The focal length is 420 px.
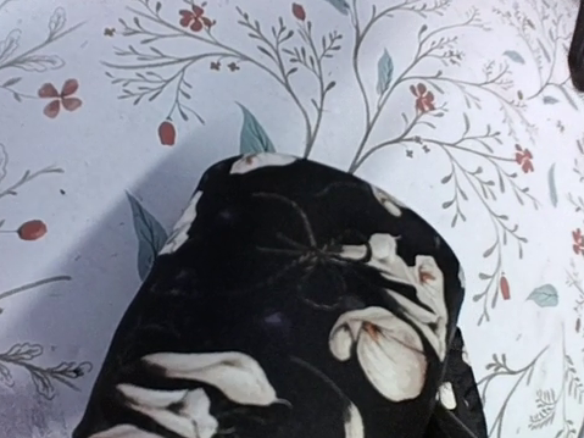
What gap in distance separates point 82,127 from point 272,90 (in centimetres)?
6.6

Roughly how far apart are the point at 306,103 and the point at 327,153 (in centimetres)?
2.0

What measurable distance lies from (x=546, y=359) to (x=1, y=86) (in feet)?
0.801

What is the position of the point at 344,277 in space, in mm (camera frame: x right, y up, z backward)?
(8, -9, -65)

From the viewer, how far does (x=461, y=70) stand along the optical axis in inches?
7.75

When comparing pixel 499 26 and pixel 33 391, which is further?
pixel 499 26

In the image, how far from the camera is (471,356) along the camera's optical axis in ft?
0.477

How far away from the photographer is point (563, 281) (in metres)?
0.186

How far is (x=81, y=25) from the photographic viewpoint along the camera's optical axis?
11.8 centimetres

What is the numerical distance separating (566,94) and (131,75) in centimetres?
29.3

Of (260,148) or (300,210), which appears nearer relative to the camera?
(300,210)

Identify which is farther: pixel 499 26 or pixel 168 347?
pixel 499 26

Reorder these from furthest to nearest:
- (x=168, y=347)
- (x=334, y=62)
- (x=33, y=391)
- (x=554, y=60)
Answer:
(x=554, y=60) → (x=334, y=62) → (x=33, y=391) → (x=168, y=347)

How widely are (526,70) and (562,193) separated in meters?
0.087

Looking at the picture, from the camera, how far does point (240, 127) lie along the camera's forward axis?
5.19 inches

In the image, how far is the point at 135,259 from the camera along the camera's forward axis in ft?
0.351

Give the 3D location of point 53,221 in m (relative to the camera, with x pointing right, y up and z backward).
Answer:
(-0.064, -0.001, -0.100)

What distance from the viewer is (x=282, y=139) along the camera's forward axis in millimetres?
137

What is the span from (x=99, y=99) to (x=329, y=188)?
8.4 cm

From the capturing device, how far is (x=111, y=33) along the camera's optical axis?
12.1 cm

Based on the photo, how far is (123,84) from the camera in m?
0.119

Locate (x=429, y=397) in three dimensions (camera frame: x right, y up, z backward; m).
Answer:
(0.024, -0.031, -0.065)

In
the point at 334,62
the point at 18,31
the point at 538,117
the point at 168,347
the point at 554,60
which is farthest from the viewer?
the point at 554,60
